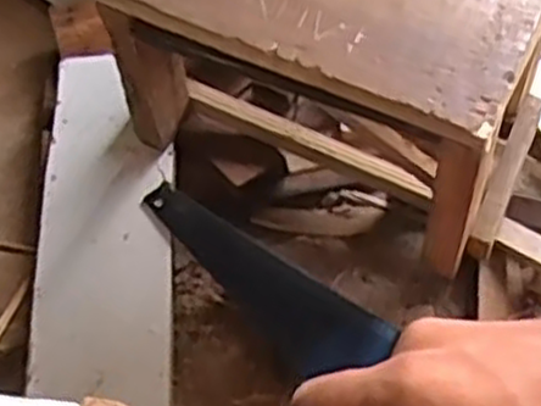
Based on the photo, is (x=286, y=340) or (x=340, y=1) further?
(x=286, y=340)

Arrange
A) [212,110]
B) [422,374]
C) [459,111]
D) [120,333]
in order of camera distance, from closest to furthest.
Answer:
[422,374], [459,111], [120,333], [212,110]

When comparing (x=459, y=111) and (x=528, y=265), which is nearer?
(x=459, y=111)

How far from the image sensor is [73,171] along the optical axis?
34.22 inches

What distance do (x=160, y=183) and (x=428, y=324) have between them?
567mm

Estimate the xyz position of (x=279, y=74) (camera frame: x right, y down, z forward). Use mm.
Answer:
(7, -94, 656)

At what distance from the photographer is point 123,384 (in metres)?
0.764

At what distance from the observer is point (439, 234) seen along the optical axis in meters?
0.725

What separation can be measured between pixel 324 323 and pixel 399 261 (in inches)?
3.71

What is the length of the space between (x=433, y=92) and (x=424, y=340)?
35.3 centimetres

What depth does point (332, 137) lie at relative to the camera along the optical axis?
832mm

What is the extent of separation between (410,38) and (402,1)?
0.036 meters

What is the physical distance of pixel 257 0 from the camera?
2.202 ft

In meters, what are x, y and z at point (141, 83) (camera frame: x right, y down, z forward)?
(-0.109, -0.102, 0.774)

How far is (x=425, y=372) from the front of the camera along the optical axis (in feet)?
0.908

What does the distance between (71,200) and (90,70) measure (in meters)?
0.142

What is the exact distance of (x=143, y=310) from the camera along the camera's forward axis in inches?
31.20

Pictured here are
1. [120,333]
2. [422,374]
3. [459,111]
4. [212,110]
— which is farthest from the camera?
[212,110]

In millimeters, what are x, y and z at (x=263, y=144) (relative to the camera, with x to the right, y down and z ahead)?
(-6, -56, 860)

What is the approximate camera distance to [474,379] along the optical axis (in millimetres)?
272

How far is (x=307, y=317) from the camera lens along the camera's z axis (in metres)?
0.785

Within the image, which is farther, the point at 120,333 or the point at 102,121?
the point at 102,121

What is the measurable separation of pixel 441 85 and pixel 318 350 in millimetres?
271
